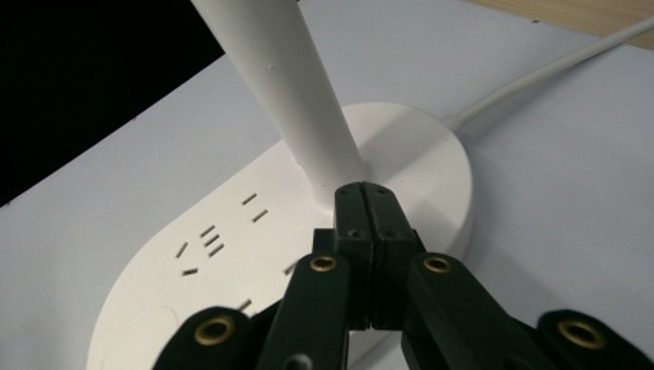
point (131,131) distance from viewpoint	29.8 centimetres.
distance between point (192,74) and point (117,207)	19.1 centimetres.
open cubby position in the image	Not visible.
